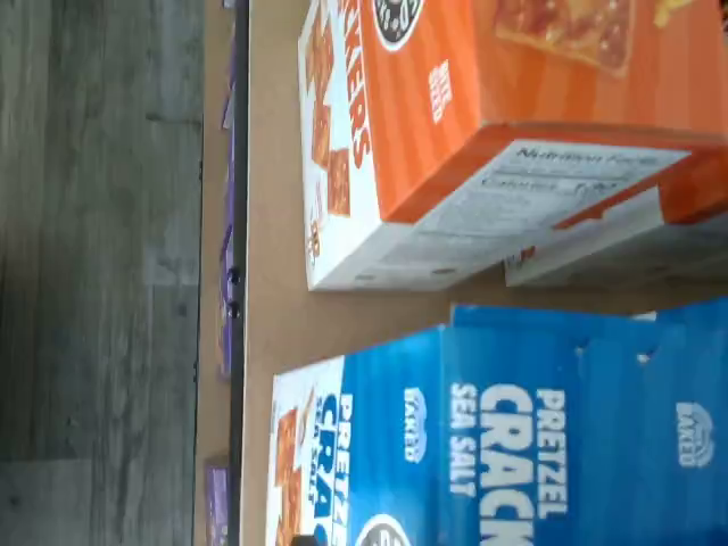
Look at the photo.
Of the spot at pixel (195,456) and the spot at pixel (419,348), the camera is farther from the spot at pixel (195,456).
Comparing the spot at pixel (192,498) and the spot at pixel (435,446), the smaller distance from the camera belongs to the spot at pixel (435,446).
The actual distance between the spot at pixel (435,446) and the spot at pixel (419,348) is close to 2.3 centimeters.
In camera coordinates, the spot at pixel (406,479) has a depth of 15.2 centimeters.
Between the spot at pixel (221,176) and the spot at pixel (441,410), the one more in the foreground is the spot at pixel (441,410).
